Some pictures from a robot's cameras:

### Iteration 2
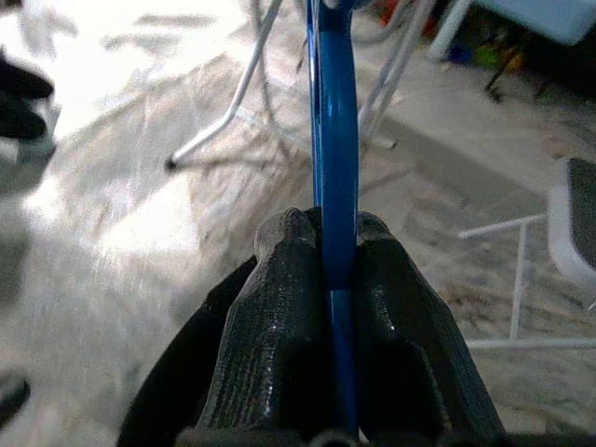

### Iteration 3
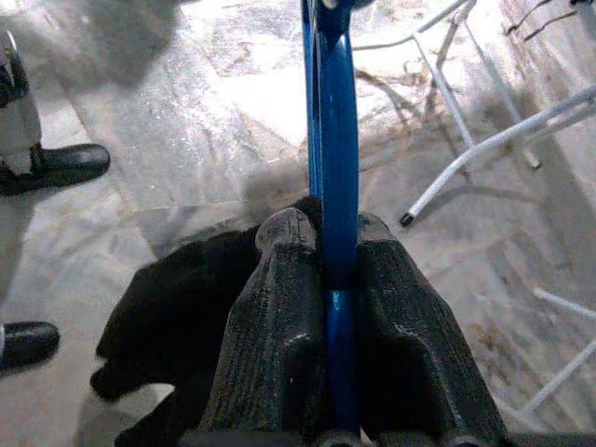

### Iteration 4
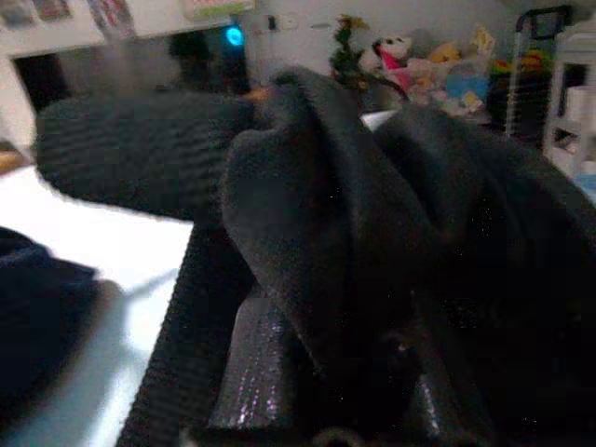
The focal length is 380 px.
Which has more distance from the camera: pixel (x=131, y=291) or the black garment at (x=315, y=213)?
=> pixel (x=131, y=291)
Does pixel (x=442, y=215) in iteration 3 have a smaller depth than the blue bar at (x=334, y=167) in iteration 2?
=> no
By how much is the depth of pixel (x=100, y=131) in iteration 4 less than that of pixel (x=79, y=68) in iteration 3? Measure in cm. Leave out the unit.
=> 66.3
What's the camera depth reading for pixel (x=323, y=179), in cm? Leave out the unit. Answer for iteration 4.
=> 6.0
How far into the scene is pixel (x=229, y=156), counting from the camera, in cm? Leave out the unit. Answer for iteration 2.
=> 112.2
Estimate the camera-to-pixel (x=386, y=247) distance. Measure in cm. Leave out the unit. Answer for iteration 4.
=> 5.8
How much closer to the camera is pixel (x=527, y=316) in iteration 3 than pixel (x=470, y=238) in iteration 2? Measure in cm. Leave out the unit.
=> 16.7
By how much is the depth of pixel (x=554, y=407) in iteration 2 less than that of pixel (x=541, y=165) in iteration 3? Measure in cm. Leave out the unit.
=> 28.5
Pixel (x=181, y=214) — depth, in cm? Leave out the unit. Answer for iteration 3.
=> 73.2
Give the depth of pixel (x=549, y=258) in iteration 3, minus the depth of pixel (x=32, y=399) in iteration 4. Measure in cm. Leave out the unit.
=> 92.2
